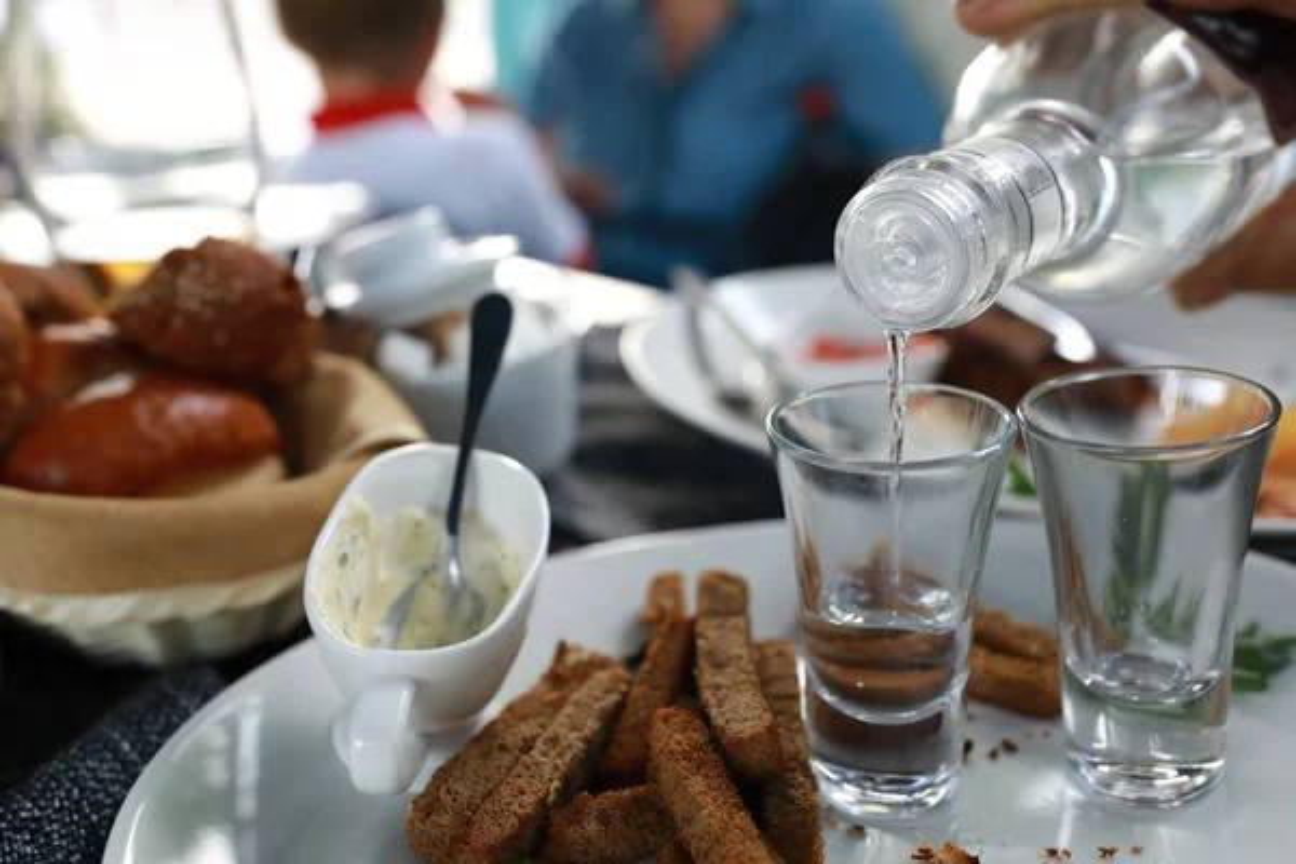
(1) Which lies at a shorter distance from the camera: the metal spoon or the shot glass at pixel (1148, 562)? Answer in a sentence.
Solution: Of the metal spoon and the shot glass at pixel (1148, 562), the shallower in depth is the shot glass.
(2) What's the distance from my viewpoint to the bottle neck in meters? A rough figure will do. Answer in a sentence.
Solution: The scene depth at the bottle neck is 0.45 meters.
(3) Tell me how far into the scene the toasted bread stick at pixel (733, 679) sits, measured from the camera. I need it in meters. A rough figure will do. Answer in a sentence.
Solution: From the viewpoint of this photo, the toasted bread stick at pixel (733, 679) is 0.53 meters away.
(4) How much more remote from the camera is point (279, 383) than point (1165, 547) in meters? A rough figure will do. Answer in a sentence.
Solution: Relative to the camera, point (279, 383) is deeper than point (1165, 547) by 0.17 meters.
(5) Camera-to-point (994, 91) range in meters? A rough figure will do. Answer in a sentence.
Solution: The depth of point (994, 91) is 0.57 meters.
(6) From the camera, how far is point (249, 741) in meters? A rough figure will do. Answer in a sentence.
Solution: From the lens, point (249, 741) is about 0.54 meters away.
(7) Determine the distance from the metal spoon at pixel (478, 394) to the bottle neck at pixel (970, 221). I need it in meters. A rough figure will do. Answer in a sentence.
Solution: The distance from the metal spoon at pixel (478, 394) to the bottle neck at pixel (970, 221) is 0.19 meters.
